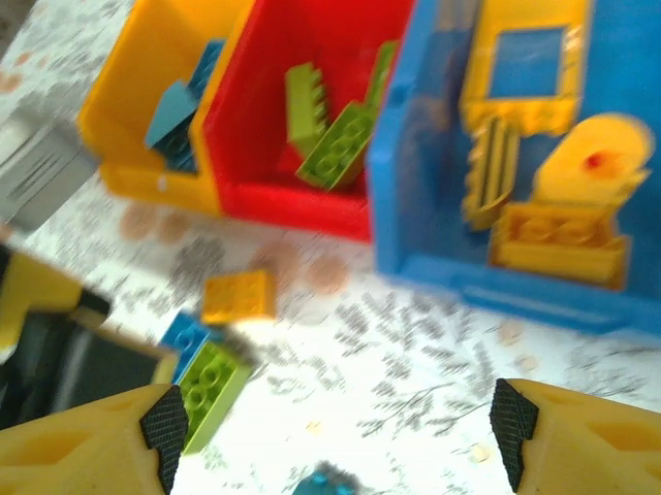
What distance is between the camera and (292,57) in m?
0.312

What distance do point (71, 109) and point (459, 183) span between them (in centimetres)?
42.7

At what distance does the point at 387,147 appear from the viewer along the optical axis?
16.5 centimetres

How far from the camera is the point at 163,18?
0.339m

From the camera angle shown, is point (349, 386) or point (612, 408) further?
point (349, 386)

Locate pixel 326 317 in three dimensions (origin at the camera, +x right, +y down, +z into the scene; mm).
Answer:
(-4, 46, 269)

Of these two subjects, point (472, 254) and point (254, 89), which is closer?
point (472, 254)

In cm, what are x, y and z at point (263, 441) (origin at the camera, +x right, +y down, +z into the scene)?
(-4.4, 12.4, 25.5)

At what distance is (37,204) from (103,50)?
409mm

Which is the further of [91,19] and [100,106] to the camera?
[91,19]

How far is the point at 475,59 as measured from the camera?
0.859 feet

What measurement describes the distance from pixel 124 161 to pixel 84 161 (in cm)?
20.0

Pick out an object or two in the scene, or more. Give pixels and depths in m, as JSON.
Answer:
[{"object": "red bin", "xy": [279, 196], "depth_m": 0.257}, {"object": "blue bin", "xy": [485, 278], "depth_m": 0.191}, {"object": "yellow bin", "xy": [145, 175], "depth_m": 0.305}]

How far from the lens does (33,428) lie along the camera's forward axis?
69 mm

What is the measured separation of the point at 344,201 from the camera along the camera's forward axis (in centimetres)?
24.0

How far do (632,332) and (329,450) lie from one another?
0.559 ft

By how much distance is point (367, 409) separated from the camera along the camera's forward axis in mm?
241

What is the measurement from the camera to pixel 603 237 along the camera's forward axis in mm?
182
